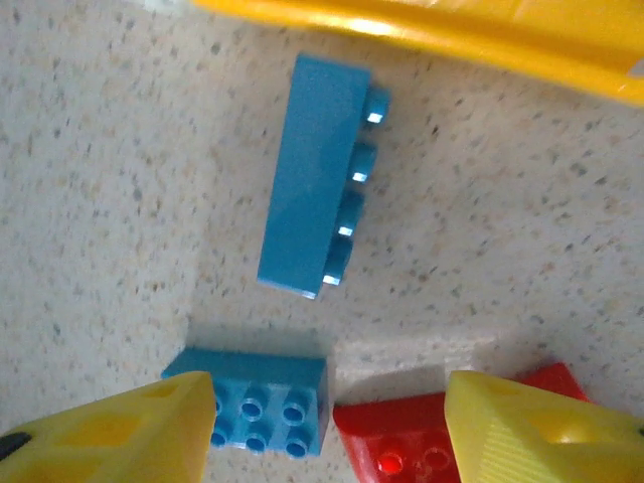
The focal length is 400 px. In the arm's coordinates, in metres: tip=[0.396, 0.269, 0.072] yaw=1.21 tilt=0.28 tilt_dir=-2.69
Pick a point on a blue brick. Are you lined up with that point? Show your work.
Blue brick: pixel (272, 396)
Spot straight below the gripper: (359, 297)
Offset right in the picture ≈ -0.030 m
Offset up in the picture ≈ -0.035 m
Picture right, in the arm's axes = (cos(yaw), sin(yaw)) = (cos(1.21), sin(1.21)) = (0.353, 0.936)
Picture up, in the arm's axes = (-sin(yaw), cos(yaw)) = (-0.936, 0.353)
Move = offset right × picture right + offset up × picture up = -0.030 × (0.353, 0.936) + (-0.035) × (-0.936, 0.353) = (0.022, -0.040) m
Target = tip + move = (0.396, 0.269) + (0.022, -0.040) = (0.418, 0.229) m
Length of the move = √(0.022² + (-0.040)²) = 0.046 m
Lined up (within 0.02 m)? 0.046 ≥ 0.02, so no
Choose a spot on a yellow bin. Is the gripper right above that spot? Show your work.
Yellow bin: pixel (585, 45)
Spot straight below the gripper: (359, 297)
Offset right in the picture ≈ 0.051 m
Offset up in the picture ≈ 0.076 m
Picture right, in the arm's axes = (cos(yaw), sin(yaw)) = (cos(1.21), sin(1.21)) = (0.353, 0.936)
Picture up, in the arm's axes = (-sin(yaw), cos(yaw)) = (-0.936, 0.353)
Move = offset right × picture right + offset up × picture up = 0.051 × (0.353, 0.936) + 0.076 × (-0.936, 0.353) = (-0.053, 0.075) m
Target = tip + move = (0.396, 0.269) + (-0.053, 0.075) = (0.343, 0.344) m
Length of the move = √((-0.053)² + 0.075²) = 0.092 m
Lined up (within 0.02 m)? 0.092 ≥ 0.02, so no
